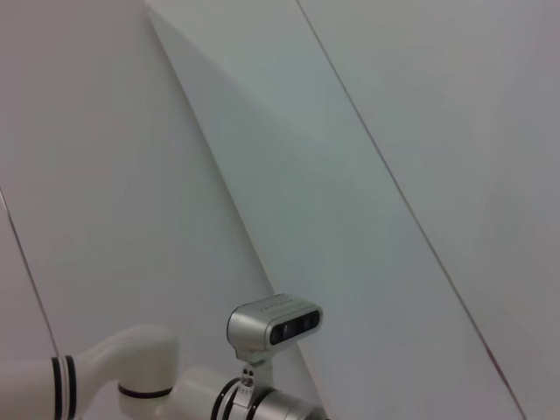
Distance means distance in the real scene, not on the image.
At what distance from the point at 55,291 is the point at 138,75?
0.398m

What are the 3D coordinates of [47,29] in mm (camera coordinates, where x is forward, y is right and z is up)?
(922, -411, 314)

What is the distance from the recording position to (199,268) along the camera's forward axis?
0.937 m

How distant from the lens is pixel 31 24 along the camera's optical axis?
91.7cm

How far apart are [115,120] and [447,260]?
1.992 ft

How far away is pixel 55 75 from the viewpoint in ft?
3.015

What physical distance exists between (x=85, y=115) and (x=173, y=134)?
0.152 m

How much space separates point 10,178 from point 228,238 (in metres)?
0.369

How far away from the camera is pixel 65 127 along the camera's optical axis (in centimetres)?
91.6

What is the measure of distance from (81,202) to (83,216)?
2.4 centimetres

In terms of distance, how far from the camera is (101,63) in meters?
0.940

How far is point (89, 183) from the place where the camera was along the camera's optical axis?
36.00 inches

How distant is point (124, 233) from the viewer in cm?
91.4

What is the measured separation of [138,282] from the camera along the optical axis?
90.3 cm

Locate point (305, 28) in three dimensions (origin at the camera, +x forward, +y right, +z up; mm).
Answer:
(812, 30, 279)

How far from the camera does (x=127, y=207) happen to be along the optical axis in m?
0.923

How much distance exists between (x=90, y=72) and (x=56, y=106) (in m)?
0.084

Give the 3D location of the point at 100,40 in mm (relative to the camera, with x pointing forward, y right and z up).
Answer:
(942, -327, 301)
